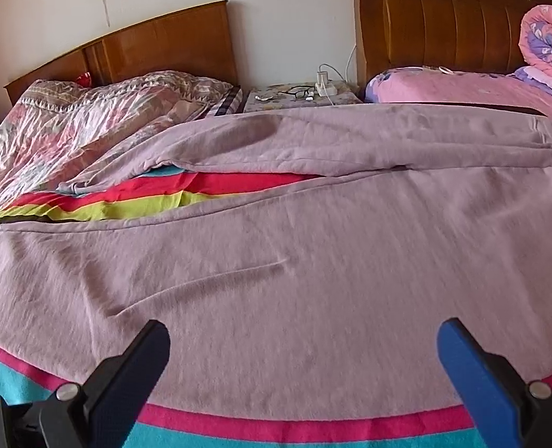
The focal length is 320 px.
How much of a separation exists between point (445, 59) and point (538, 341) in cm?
154.2

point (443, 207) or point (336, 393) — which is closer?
point (336, 393)

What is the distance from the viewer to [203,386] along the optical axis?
0.189 metres

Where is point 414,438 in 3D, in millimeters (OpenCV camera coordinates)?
(74, 120, 140)

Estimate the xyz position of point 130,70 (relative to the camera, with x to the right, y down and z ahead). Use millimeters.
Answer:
(-786, -807, 1457)

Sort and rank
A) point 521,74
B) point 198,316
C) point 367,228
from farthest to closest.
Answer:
point 521,74
point 367,228
point 198,316

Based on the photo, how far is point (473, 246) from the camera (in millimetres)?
244

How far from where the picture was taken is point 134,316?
0.242m

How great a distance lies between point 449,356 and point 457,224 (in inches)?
8.41

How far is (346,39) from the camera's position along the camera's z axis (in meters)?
1.416

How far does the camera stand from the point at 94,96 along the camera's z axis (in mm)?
1315

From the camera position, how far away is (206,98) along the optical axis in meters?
1.344

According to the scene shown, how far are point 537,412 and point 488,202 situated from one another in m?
0.292

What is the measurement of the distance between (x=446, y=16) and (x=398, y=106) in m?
1.168

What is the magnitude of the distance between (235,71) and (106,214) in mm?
1351

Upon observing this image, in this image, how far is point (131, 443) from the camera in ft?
0.513

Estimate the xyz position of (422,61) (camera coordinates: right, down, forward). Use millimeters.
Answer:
(674, -778, 1285)

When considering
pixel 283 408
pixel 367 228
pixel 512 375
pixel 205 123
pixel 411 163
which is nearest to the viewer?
pixel 512 375

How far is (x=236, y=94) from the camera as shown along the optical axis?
1429 millimetres

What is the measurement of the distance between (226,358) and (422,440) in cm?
13.6

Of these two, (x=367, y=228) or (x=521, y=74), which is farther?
(x=521, y=74)

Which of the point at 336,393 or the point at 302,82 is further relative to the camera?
the point at 302,82

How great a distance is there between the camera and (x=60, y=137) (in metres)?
1.224
